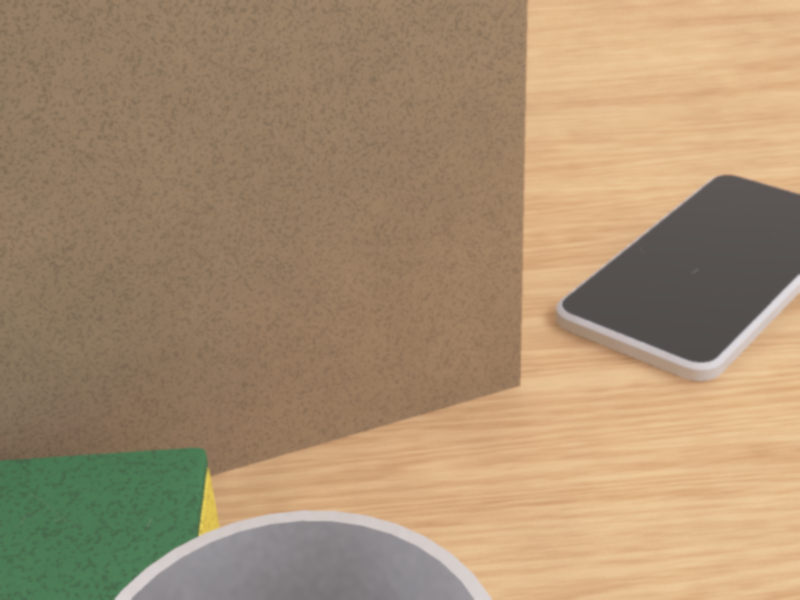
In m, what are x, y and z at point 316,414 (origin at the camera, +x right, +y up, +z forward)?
(-0.028, -0.039, 0.389)

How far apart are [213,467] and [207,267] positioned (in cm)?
7.7

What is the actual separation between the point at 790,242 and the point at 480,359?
15.9 centimetres

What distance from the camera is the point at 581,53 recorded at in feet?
2.228

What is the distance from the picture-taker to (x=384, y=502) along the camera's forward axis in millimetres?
371

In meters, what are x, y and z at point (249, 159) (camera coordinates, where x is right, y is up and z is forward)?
(-0.043, 0.040, 0.331)

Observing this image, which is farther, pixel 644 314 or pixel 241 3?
pixel 644 314

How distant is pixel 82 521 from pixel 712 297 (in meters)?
0.254

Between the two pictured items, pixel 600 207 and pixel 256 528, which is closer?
pixel 256 528

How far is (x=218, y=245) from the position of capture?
0.341 m

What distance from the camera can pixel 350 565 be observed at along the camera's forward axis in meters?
0.246

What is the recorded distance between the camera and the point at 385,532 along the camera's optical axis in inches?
9.41

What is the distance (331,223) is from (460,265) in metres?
0.051

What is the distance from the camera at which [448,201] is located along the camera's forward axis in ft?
1.197

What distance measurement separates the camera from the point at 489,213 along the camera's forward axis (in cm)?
37.3

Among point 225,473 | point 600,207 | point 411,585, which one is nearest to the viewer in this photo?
point 411,585

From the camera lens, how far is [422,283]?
1.239 ft
